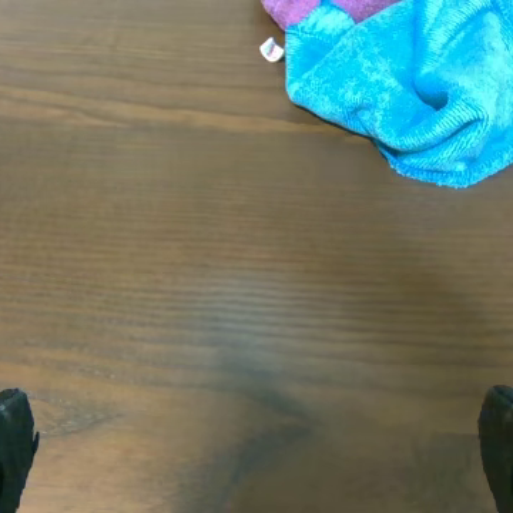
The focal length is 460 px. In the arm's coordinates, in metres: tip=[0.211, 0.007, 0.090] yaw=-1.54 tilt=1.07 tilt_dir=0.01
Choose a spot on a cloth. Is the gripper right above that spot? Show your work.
Cloth: pixel (432, 76)
Spot straight below the gripper: (241, 503)
Error right in the image ~ 0.110 m
Error up in the image ~ 0.219 m
Image right, in the arm's axes = (cos(yaw), sin(yaw)) = (cos(-1.54), sin(-1.54)) = (0.031, -1.000)
Image up, in the arm's axes = (-sin(yaw), cos(yaw)) = (1.000, 0.031)
Move = error right * image right + error up * image up = 0.110 * (0.031, -1.000) + 0.219 * (1.000, 0.031) = (0.222, -0.103) m
Target = tip + move = (0.211, 0.007) + (0.222, -0.103) = (0.433, -0.096) m
Length of the move = sqrt(0.222**2 + (-0.103)**2) = 0.245 m
Lined up (within 0.02 m)? 0.245 >= 0.02, so no
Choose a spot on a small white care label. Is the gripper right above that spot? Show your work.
Small white care label: pixel (271, 50)
Spot straight below the gripper: (241, 503)
Error right in the image ~ 0.018 m
Error up in the image ~ 0.303 m
Image right, in the arm's axes = (cos(yaw), sin(yaw)) = (cos(-1.54), sin(-1.54)) = (0.031, -1.000)
Image up, in the arm's axes = (-sin(yaw), cos(yaw)) = (1.000, 0.031)
Move = error right * image right + error up * image up = 0.018 * (0.031, -1.000) + 0.303 * (1.000, 0.031) = (0.304, -0.009) m
Target = tip + move = (0.211, 0.007) + (0.304, -0.009) = (0.515, -0.002) m
Length of the move = sqrt(0.304**2 + (-0.009)**2) = 0.304 m
Lined up (within 0.02 m)? 0.304 >= 0.02, so no
